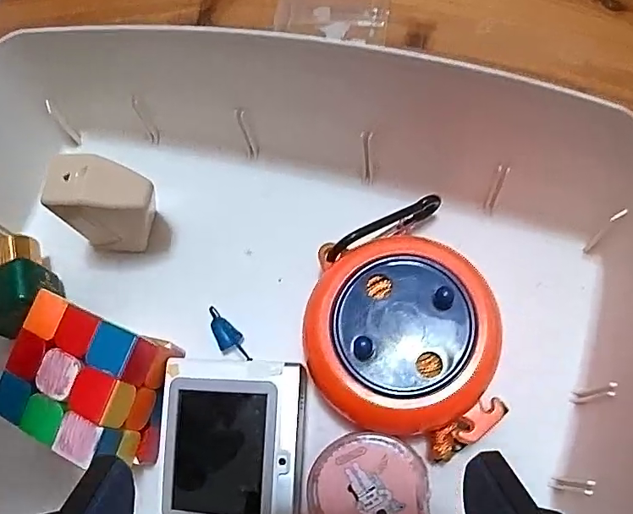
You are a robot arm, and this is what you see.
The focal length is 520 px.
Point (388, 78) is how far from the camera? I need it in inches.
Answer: 7.1 in
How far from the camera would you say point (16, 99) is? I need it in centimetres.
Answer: 23.3 cm
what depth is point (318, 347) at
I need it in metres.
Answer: 0.189 m
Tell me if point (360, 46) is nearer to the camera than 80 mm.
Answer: No
